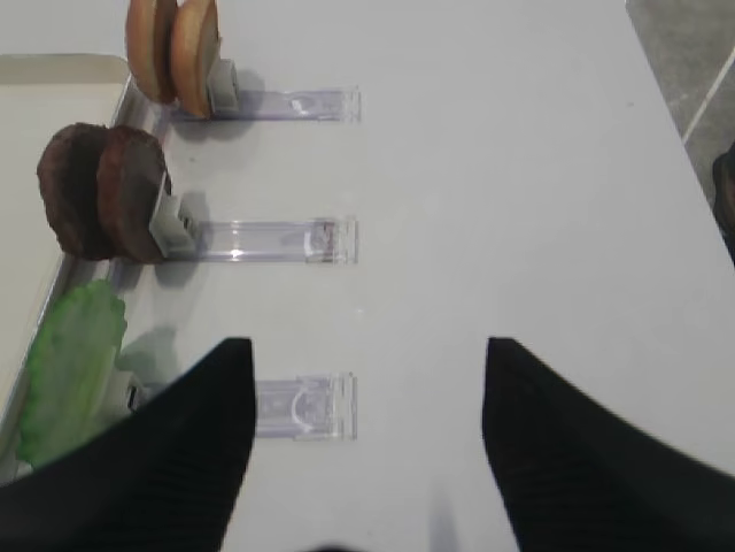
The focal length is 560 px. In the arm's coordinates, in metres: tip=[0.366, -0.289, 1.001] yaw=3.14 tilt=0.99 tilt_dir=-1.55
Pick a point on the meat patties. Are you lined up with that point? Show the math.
Meat patties: at (101, 190)
Going straight down, the gripper lands at: (379, 541)
Error right in the picture ≈ -0.161 m
Error up in the picture ≈ 0.176 m
Picture right, in the arm's axes = (cos(yaw), sin(yaw)) = (cos(3.14), sin(3.14)) = (-1.000, 0.002)
Picture up, in the arm's axes = (-sin(yaw), cos(yaw)) = (-0.002, -1.000)
Move = error right * picture right + error up * picture up = -0.161 * (-1.000, 0.002) + 0.176 * (-0.002, -1.000) = (0.161, -0.176) m
New position = tip + move = (0.366, -0.289) + (0.161, -0.176) = (0.527, -0.465) m
Length of the move = sqrt(0.161^2 + (-0.176)^2) = 0.239 m
Lined up (within 0.02 m)? 0.239 >= 0.02, so no
